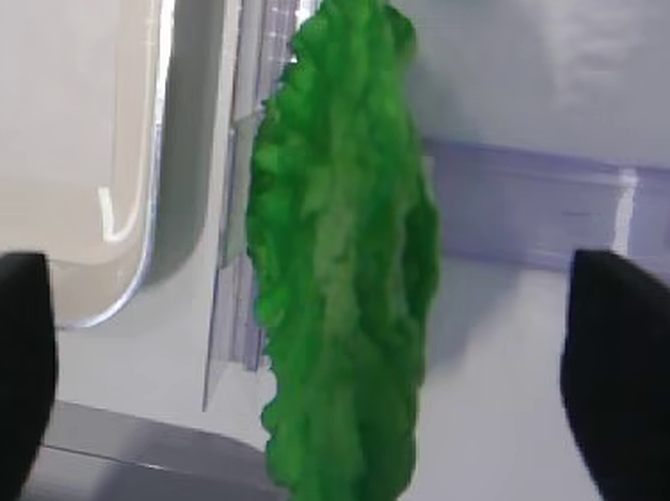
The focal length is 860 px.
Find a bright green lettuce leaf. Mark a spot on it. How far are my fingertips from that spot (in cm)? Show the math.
Where the fingertips would meet: pixel (307, 306), depth ≈ 12.2 cm
Bright green lettuce leaf: pixel (343, 222), depth ≈ 15.4 cm
Ahead = object depth - fingertip depth = 15.4 - 12.2 = 3.2 cm
Right of the fingertips ≈ 0.6 cm
Down from the fingertips ≈ -0.8 cm
Straight-line distance = sqrt(ahead^2 + right^2 + down^2) = sqrt(3.2^2 + 0.6^2 + (-0.8)^2) = 3.4 cm
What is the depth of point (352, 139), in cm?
15.9
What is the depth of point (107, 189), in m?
0.27
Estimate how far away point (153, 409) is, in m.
0.28
